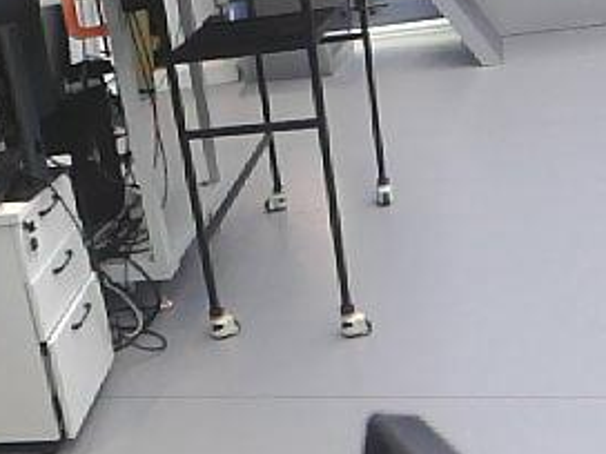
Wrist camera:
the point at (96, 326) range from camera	276.3cm
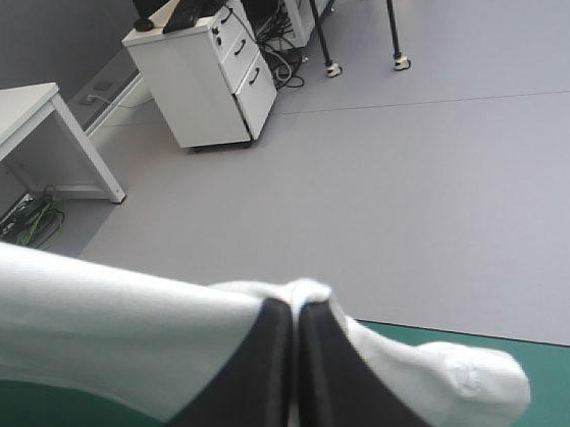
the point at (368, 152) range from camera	205.8cm
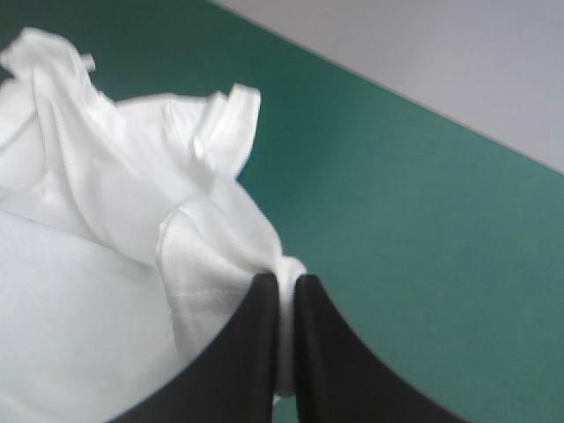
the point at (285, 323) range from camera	11.4cm
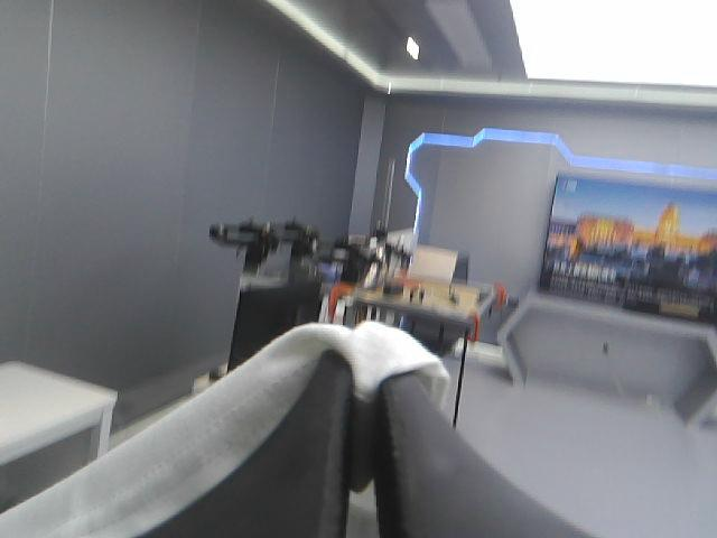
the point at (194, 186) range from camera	366.6cm
